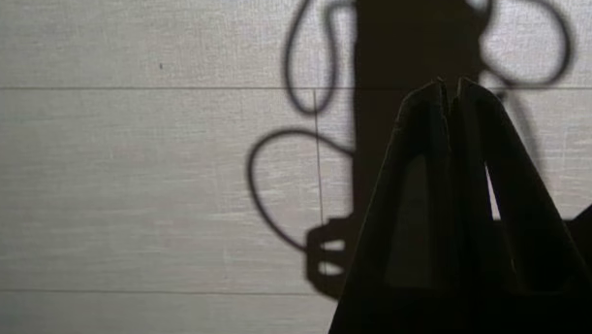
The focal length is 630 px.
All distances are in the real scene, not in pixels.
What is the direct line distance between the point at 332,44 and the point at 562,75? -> Close to 177 millimetres.
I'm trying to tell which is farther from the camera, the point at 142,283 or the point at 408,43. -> It's the point at 142,283.
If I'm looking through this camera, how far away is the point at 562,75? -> Looks like 452 millimetres.
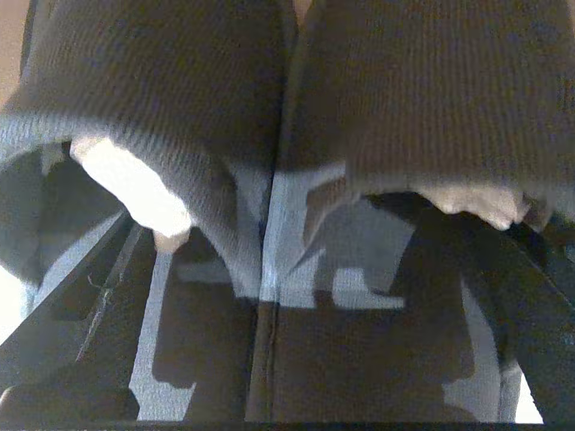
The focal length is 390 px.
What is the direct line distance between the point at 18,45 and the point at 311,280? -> Close to 140 millimetres.
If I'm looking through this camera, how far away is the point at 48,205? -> Looks like 129 millimetres.
